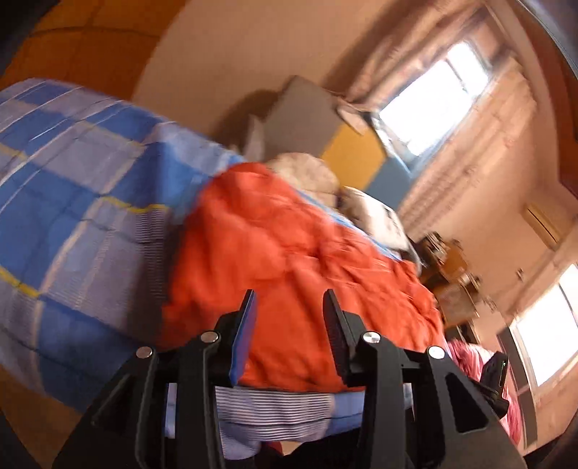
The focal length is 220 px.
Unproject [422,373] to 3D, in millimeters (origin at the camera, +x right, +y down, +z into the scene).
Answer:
(48, 48, 59)

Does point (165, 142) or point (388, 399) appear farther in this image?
point (165, 142)

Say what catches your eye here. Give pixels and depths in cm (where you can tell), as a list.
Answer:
- orange puffer jacket [289, 252]
- grey-and-yellow headboard [306, 119]: 105.2 cm
- blue plaid sheet [72, 202]
- pink garment [473, 364]

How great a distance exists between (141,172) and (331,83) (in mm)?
1374

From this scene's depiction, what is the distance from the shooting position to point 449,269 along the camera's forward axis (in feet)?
6.421

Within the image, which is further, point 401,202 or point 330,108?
point 401,202

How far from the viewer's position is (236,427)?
131mm

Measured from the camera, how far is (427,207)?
1639 millimetres

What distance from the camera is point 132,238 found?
0.646 feet

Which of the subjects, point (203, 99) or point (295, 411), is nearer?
point (295, 411)

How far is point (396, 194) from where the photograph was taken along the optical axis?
4.813 ft

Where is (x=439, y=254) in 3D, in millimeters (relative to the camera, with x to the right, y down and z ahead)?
(1561, 143, 1915)

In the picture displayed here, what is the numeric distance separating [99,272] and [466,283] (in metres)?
3.188

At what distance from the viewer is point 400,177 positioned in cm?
140.4

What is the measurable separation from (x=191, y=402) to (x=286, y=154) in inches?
39.56

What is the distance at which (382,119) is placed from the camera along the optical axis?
4.293ft

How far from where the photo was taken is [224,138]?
1359 mm

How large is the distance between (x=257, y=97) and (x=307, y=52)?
0.452 metres
